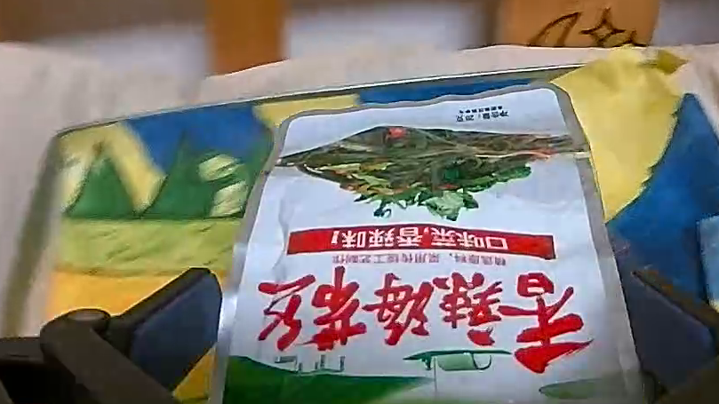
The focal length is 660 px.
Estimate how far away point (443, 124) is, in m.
0.198
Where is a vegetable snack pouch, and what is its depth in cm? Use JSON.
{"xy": [424, 294], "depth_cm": 14.7}
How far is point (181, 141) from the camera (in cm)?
34.6
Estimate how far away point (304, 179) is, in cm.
17.7
